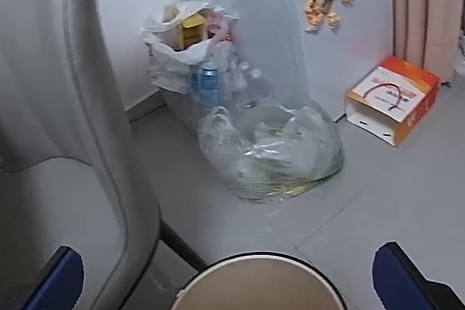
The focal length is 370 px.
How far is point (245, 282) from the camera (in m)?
0.525
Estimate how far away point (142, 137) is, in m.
1.358
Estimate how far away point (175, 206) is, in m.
1.102
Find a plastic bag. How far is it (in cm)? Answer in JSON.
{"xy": [271, 154], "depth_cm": 92.2}
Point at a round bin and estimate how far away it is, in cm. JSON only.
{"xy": [241, 291], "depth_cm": 54.2}
